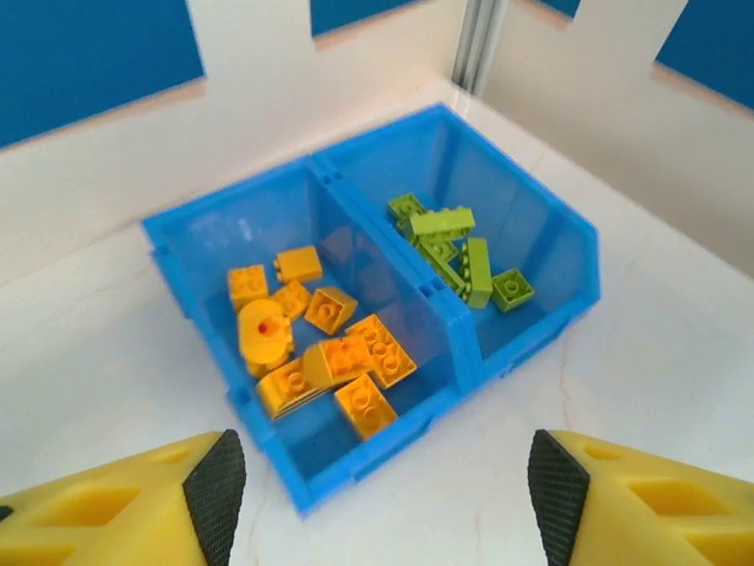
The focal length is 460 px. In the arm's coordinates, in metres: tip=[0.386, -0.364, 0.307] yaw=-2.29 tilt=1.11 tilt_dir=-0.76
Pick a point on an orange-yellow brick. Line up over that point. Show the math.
Orange-yellow brick: at (391, 362)
Where the gripper would land: below the picture
Offset right in the picture: about 0.026 m
Offset up in the picture: about 0.158 m
Picture right, in the arm's axes = (cos(yaw), sin(yaw)) = (cos(-2.29), sin(-2.29)) = (-0.659, -0.752)
Picture up, in the arm's axes = (-sin(yaw), cos(yaw)) = (0.752, -0.659)
Move = offset right * picture right + offset up * picture up = 0.026 * (-0.659, -0.752) + 0.158 * (0.752, -0.659) = (0.102, -0.124) m
Goal = tip + move = (0.386, -0.364) + (0.102, -0.124) = (0.488, -0.488) m
Length of the move = sqrt(0.102^2 + (-0.124)^2) = 0.161 m
Lined up already (within 0.02 m)? 0.161 >= 0.02, so no
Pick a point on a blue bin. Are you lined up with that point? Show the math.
Blue bin: at (325, 199)
Where the gripper would land: below the picture
Offset right in the picture: about -0.036 m
Offset up in the picture: about 0.272 m
Picture right, in the arm's axes = (cos(yaw), sin(yaw)) = (cos(-2.29), sin(-2.29)) = (-0.659, -0.752)
Picture up, in the arm's axes = (-sin(yaw), cos(yaw)) = (0.752, -0.659)
Move = offset right * picture right + offset up * picture up = -0.036 * (-0.659, -0.752) + 0.272 * (0.752, -0.659) = (0.228, -0.152) m
Goal = tip + move = (0.386, -0.364) + (0.228, -0.152) = (0.614, -0.516) m
Length of the move = sqrt(0.228^2 + (-0.152)^2) = 0.274 m
Lined up (within 0.02 m)? 0.274 >= 0.02, so no
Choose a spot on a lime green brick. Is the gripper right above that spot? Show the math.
Lime green brick: at (445, 224)
Where the gripper would land: below the picture
Offset right in the picture: about 0.077 m
Offset up in the picture: about 0.290 m
Picture right, in the arm's axes = (cos(yaw), sin(yaw)) = (cos(-2.29), sin(-2.29)) = (-0.659, -0.752)
Picture up, in the arm's axes = (-sin(yaw), cos(yaw)) = (0.752, -0.659)
Move = offset right * picture right + offset up * picture up = 0.077 * (-0.659, -0.752) + 0.290 * (0.752, -0.659) = (0.167, -0.249) m
Goal = tip + move = (0.386, -0.364) + (0.167, -0.249) = (0.553, -0.613) m
Length of the move = sqrt(0.167^2 + (-0.249)^2) = 0.300 m
Lined up (within 0.02 m)? 0.300 >= 0.02, so no
